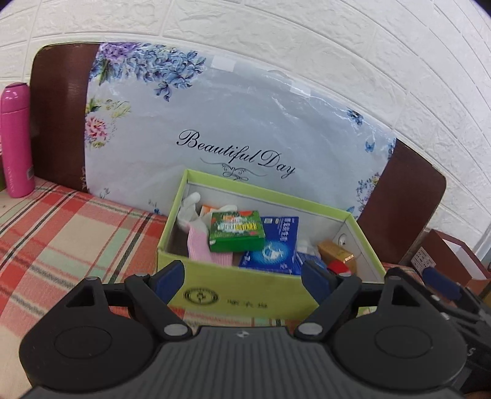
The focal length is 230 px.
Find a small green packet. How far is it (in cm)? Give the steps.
Location: (234, 232)
Edges: (210, 232), (264, 230)
Span in the image = √((264 - 210)² + (232 - 230)²) = 54 px
Actual span ≈ 6.0 cm
Distance = focal length × actual span / span in the image = 230 × 6.0 / 54 = 25.6 cm
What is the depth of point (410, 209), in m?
0.373
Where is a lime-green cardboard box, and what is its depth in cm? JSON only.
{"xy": [214, 288], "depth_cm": 20.9}
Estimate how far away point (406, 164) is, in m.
0.324
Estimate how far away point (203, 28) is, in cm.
23.6
